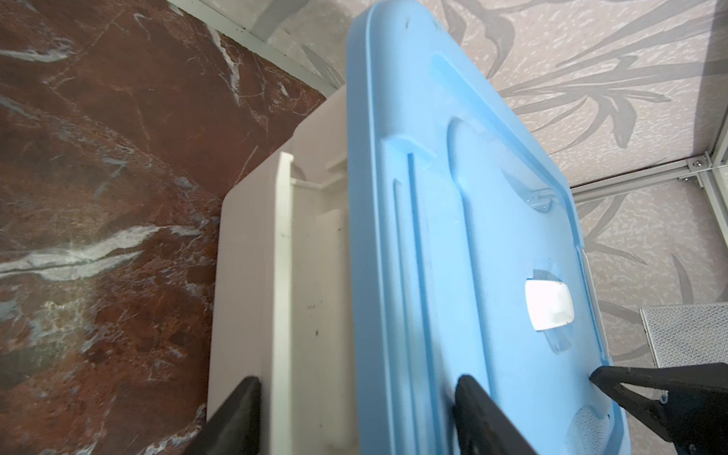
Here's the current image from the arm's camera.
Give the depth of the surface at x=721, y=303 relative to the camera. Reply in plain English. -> The distance between the lens and the surface at x=721, y=303 is 0.616 m.
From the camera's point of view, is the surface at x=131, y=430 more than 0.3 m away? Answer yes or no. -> No.
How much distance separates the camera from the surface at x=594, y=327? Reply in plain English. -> The distance between the lens and the surface at x=594, y=327 is 0.300 m.
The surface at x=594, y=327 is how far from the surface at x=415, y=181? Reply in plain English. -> Measured in 3D, the distance from the surface at x=415, y=181 to the surface at x=594, y=327 is 0.290 m.
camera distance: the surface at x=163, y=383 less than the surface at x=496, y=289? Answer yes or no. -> No.
